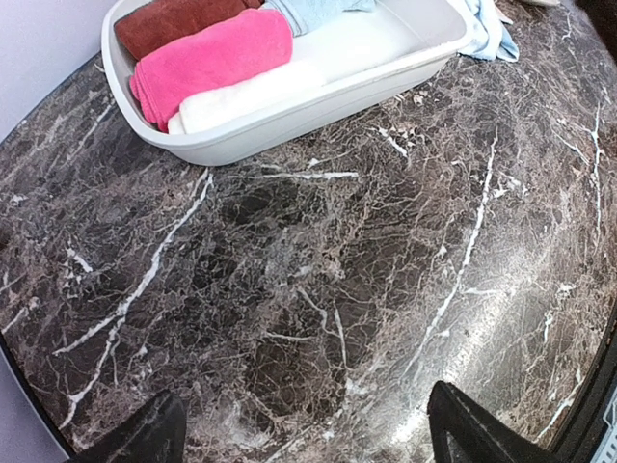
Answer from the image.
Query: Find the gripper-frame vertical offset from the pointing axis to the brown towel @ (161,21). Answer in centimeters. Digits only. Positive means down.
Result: -17.4
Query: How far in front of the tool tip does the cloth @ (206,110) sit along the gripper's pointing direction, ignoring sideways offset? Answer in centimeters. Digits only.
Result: 19.3
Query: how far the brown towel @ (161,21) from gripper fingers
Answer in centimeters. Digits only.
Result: 35.6
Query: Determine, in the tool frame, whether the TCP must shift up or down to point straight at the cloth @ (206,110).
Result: up
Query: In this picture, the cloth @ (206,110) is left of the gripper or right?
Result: left
